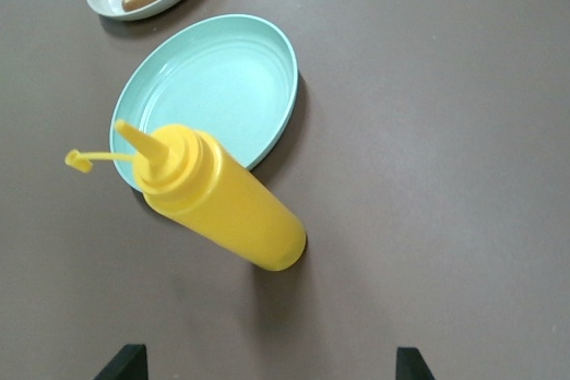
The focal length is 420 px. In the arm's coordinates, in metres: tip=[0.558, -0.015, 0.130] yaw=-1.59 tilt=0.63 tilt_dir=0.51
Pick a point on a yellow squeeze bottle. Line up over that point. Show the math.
Yellow squeeze bottle: at (190, 181)
Spot straight below the gripper: (356, 367)
Error right in the image ~ -0.036 m
Error up in the image ~ 0.076 m
Image right, in the arm's axes = (cos(yaw), sin(yaw)) = (cos(-1.59), sin(-1.59)) = (-0.019, -1.000)
Image up, in the arm's axes = (-sin(yaw), cos(yaw)) = (1.000, -0.019)
Move = error right * image right + error up * image up = -0.036 * (-0.019, -1.000) + 0.076 * (1.000, -0.019) = (0.077, 0.035) m
Goal = tip + move = (0.558, -0.015) + (0.077, 0.035) = (0.635, 0.020) m
Length of the move = sqrt(0.077**2 + 0.035**2) = 0.085 m
Lined up before the move (within 0.02 m)? 0.085 >= 0.02, so no
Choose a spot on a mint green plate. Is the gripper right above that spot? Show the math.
Mint green plate: at (222, 80)
Spot straight below the gripper: (356, 367)
Error right in the image ~ -0.115 m
Error up in the image ~ 0.268 m
Image right, in the arm's axes = (cos(yaw), sin(yaw)) = (cos(-1.59), sin(-1.59)) = (-0.019, -1.000)
Image up, in the arm's axes = (-sin(yaw), cos(yaw)) = (1.000, -0.019)
Move = error right * image right + error up * image up = -0.115 * (-0.019, -1.000) + 0.268 * (1.000, -0.019) = (0.270, 0.110) m
Goal = tip + move = (0.558, -0.015) + (0.270, 0.110) = (0.828, 0.095) m
Length of the move = sqrt(0.270**2 + 0.110**2) = 0.292 m
Lined up (within 0.02 m)? 0.292 >= 0.02, so no
